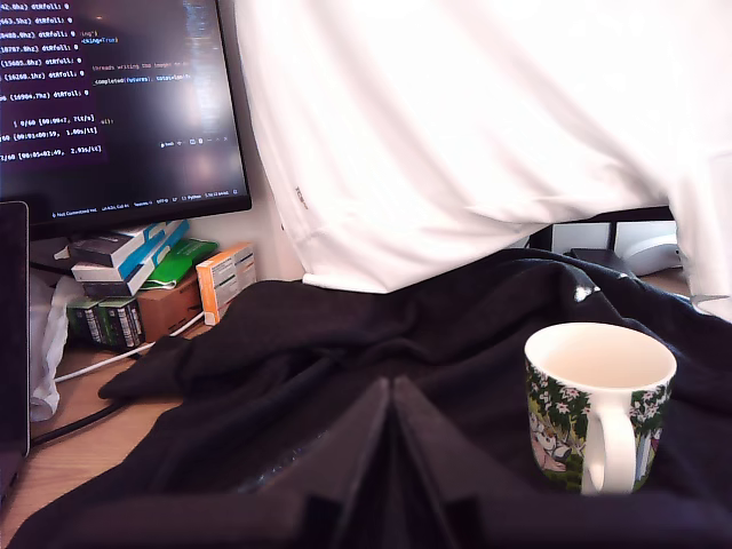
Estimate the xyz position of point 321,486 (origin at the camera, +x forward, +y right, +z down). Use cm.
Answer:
(8.0, -0.7, 3.3)

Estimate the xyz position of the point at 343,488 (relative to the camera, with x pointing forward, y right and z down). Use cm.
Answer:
(8.0, -0.4, 3.3)

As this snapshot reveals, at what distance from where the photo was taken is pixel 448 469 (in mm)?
85

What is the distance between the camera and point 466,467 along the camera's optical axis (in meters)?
0.086

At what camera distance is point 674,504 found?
55mm

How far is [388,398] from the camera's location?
4.64 inches

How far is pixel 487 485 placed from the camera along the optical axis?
0.079m

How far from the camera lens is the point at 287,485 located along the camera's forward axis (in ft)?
0.264

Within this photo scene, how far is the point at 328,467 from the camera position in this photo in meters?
0.087

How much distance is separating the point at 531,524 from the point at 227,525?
1.22 inches

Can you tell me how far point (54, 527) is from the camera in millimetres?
317

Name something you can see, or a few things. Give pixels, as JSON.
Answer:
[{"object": "cup", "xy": [597, 404]}]
